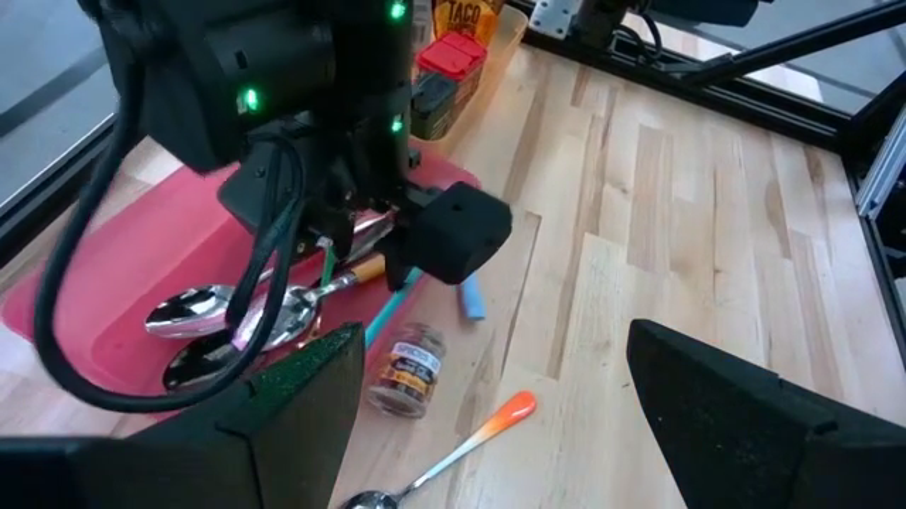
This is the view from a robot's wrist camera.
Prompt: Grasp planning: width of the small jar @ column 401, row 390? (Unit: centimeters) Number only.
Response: 3.6

